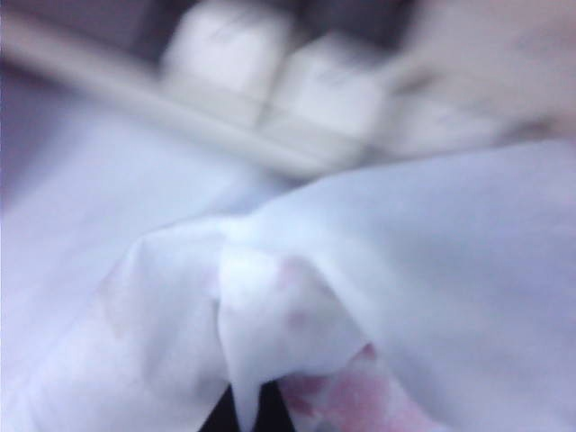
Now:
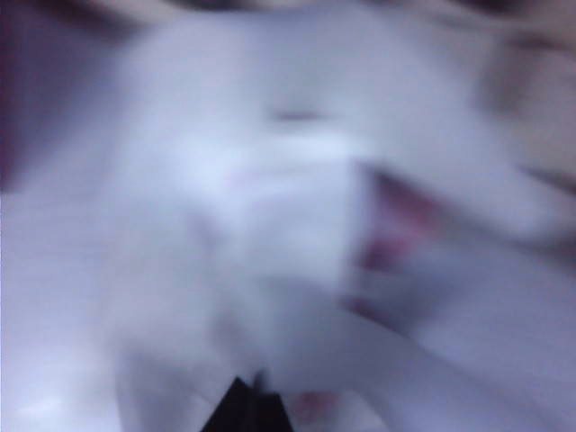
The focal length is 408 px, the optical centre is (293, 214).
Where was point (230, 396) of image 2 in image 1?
on the gripper
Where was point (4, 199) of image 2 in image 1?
out of view
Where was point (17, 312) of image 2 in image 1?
out of view
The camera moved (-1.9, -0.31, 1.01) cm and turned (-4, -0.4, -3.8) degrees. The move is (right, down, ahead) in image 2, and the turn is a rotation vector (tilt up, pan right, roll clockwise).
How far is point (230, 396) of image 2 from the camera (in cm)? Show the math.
Same point in image 1: it moves with the camera, so can't triangulate
Depth by eye ≈ 8.3 cm
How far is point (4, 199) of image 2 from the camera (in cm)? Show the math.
Same point in image 1: out of view, so can't triangulate
Depth by eye ≈ 11.1 cm
